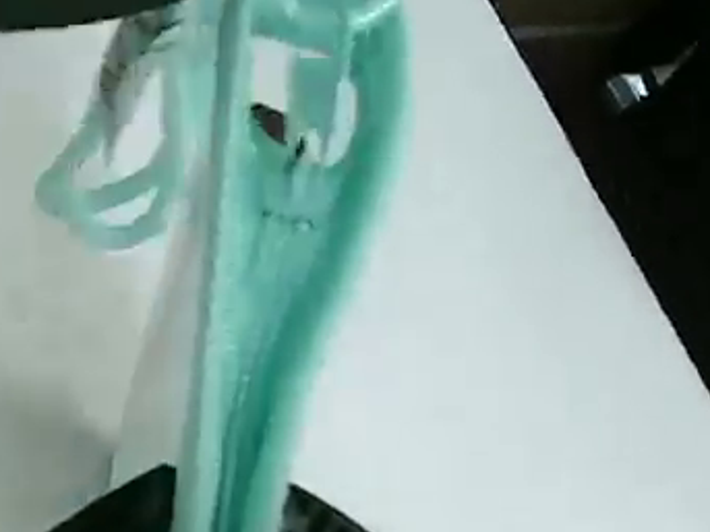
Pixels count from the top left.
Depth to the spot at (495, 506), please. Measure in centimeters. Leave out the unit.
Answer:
36.9
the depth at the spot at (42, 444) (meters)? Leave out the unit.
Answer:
0.280
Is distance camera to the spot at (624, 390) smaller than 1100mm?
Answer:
yes
